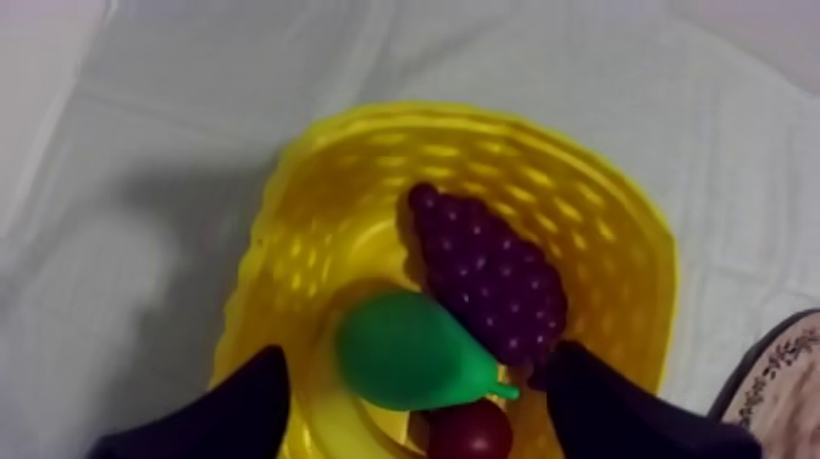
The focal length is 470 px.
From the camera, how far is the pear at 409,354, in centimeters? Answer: around 23.3 cm
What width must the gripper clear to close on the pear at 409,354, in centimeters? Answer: around 7.9 cm
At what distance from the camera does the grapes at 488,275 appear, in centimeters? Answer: around 25.1 cm
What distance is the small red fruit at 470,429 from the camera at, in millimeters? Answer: around 237 mm
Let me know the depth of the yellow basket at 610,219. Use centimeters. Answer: around 22.9 cm
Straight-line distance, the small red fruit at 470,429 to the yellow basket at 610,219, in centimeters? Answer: around 13.4 cm
